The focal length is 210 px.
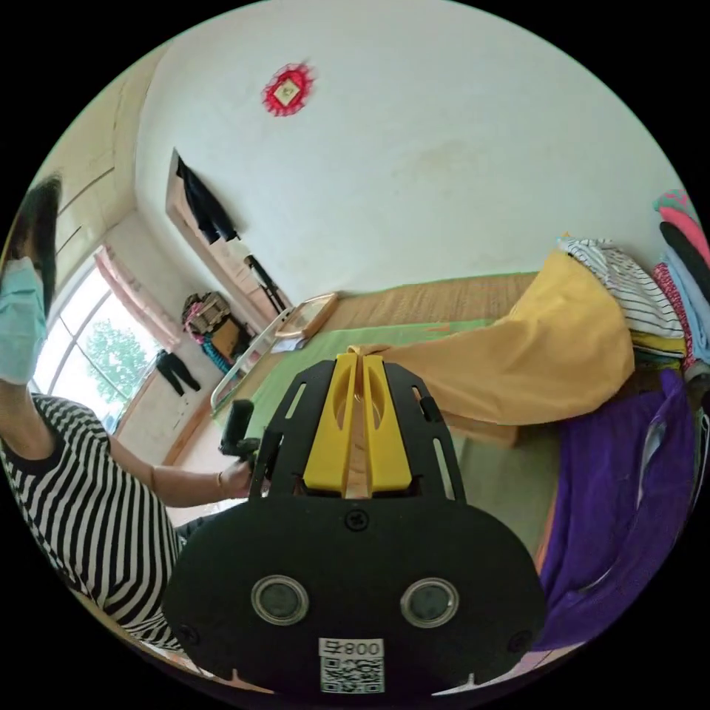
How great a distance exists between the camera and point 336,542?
40mm

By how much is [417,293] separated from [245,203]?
3.827 ft

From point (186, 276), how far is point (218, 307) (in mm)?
1052

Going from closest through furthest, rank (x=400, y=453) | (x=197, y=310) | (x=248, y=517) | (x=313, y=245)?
(x=248, y=517)
(x=400, y=453)
(x=313, y=245)
(x=197, y=310)

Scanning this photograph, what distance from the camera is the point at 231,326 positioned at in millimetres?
2445

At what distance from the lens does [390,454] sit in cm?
6.7

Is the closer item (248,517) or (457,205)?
(248,517)

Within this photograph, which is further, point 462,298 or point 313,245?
point 313,245

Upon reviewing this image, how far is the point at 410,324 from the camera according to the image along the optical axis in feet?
2.393

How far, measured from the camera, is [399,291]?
931mm

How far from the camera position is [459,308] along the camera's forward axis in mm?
650

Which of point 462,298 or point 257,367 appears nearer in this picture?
point 462,298

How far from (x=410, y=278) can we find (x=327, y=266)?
1.564 ft

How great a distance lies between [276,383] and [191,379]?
112.02 inches

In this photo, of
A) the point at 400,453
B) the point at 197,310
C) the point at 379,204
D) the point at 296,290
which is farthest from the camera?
the point at 197,310

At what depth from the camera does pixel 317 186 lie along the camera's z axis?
0.724 meters

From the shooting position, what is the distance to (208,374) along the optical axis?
111.92 inches

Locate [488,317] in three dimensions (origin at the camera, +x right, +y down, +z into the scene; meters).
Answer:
(0.400, -0.131, 0.555)

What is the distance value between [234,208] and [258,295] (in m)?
1.036

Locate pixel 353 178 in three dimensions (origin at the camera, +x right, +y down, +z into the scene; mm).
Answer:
(-15, -723, 639)

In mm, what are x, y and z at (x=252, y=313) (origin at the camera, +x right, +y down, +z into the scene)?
(-1268, -571, 2284)

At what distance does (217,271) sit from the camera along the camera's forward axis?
1956 millimetres

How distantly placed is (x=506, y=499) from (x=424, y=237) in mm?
861
